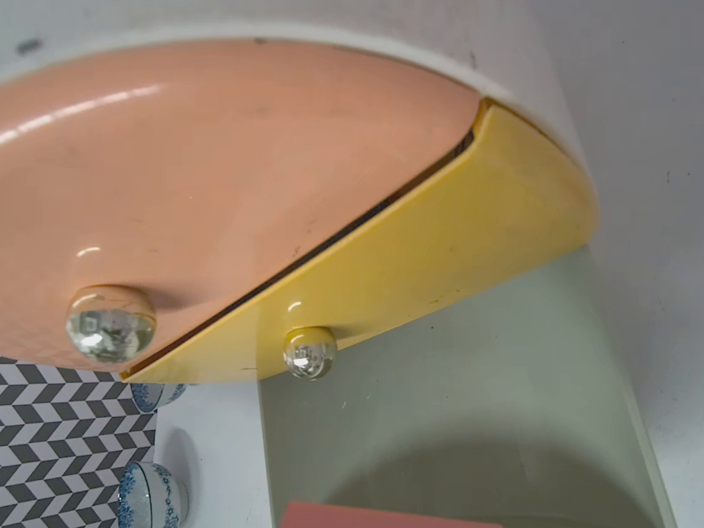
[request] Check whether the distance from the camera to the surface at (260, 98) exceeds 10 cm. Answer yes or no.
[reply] no
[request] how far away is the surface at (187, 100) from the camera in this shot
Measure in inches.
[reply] ~2.5 in
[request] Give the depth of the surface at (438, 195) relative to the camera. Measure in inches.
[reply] ~3.7 in
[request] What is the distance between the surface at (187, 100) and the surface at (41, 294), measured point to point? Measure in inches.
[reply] ~3.0 in
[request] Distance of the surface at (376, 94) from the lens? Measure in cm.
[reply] ~7.1 cm
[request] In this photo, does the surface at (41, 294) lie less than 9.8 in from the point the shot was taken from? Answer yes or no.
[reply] yes
